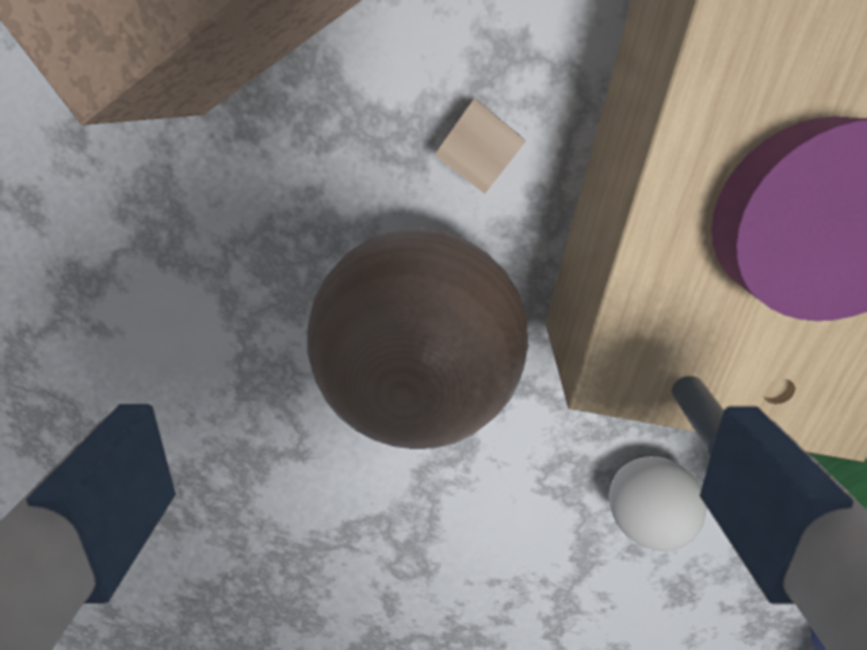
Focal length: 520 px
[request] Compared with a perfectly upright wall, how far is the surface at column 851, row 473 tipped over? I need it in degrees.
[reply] Approx. 0 deg
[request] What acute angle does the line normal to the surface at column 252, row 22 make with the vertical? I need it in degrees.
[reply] Approx. 90 deg
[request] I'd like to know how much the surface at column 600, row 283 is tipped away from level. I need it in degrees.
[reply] Approx. 89 deg
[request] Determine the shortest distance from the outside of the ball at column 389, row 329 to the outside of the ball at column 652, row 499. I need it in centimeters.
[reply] Approx. 6.6 centimeters
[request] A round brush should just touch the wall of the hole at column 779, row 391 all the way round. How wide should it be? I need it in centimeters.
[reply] Approx. 0.8 centimeters
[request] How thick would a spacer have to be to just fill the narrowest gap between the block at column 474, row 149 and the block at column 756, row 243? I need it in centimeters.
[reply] Approx. 2.3 centimeters
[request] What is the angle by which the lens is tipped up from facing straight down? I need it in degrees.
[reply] Approx. 25 deg
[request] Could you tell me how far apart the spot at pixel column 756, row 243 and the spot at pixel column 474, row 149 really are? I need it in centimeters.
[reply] Approx. 7.8 centimeters
